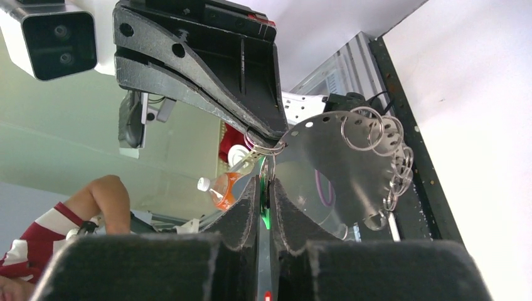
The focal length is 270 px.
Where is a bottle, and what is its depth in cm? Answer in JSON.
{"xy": [218, 186], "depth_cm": 64.6}
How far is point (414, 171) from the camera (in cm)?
45.5
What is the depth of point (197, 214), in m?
2.115
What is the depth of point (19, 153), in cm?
132.6
